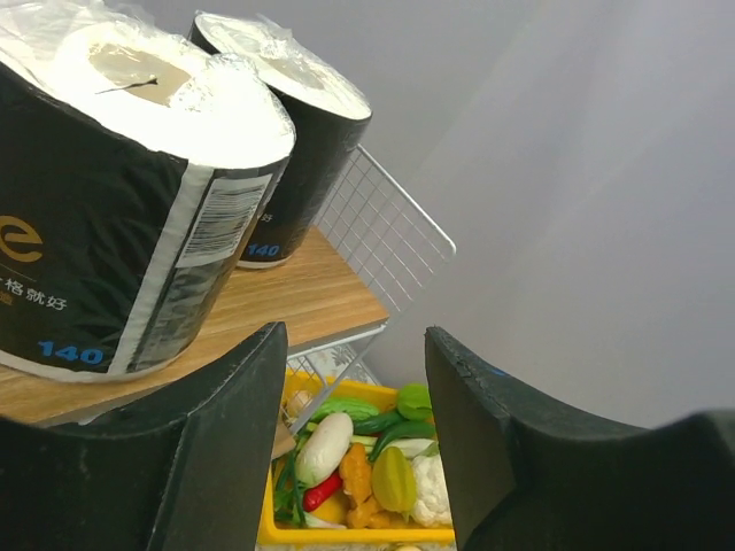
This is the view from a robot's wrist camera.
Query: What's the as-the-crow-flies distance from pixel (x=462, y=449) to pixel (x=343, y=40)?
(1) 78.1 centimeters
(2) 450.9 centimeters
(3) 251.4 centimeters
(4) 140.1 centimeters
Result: (1) 78.1 centimeters
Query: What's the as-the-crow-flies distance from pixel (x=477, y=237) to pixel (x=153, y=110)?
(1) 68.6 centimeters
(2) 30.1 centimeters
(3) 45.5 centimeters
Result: (1) 68.6 centimeters
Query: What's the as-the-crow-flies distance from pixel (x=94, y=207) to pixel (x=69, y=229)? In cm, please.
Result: 1.1 centimeters
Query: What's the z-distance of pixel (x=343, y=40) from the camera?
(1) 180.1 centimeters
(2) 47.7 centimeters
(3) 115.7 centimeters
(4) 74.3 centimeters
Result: (4) 74.3 centimeters
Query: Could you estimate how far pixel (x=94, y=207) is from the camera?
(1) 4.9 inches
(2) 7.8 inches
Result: (1) 4.9 inches
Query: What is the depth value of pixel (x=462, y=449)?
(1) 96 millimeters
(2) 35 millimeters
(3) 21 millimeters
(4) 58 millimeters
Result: (1) 96 millimeters
